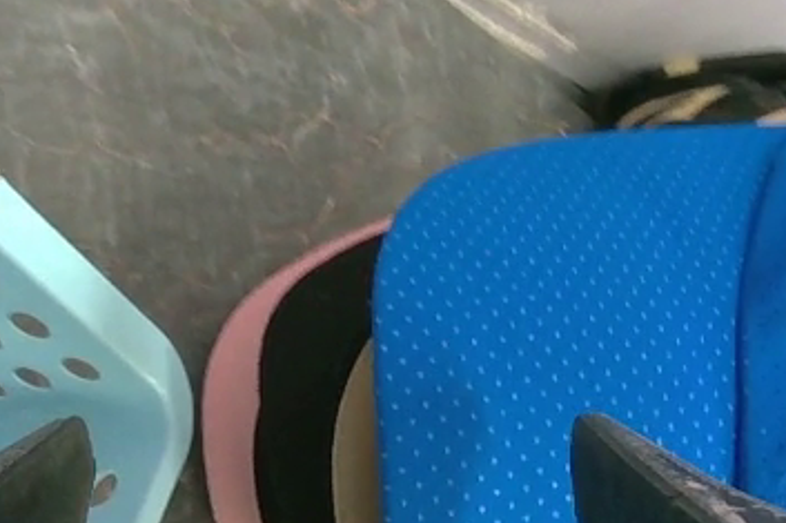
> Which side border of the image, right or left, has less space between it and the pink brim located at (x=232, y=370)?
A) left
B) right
A)
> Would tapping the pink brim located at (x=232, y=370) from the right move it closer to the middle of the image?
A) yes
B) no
B)
